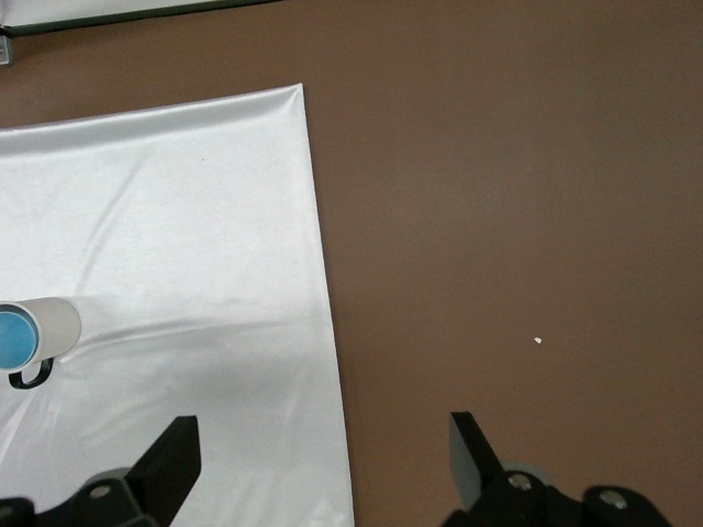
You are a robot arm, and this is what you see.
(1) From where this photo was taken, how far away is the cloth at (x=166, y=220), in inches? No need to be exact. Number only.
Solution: 25
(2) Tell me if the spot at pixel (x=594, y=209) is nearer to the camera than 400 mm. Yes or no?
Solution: No.
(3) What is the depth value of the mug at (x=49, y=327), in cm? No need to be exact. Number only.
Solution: 57
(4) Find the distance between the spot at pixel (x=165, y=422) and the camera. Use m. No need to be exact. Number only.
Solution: 0.64
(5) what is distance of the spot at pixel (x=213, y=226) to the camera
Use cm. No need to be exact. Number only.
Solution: 63
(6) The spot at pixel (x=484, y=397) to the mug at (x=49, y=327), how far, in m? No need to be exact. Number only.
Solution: 0.62
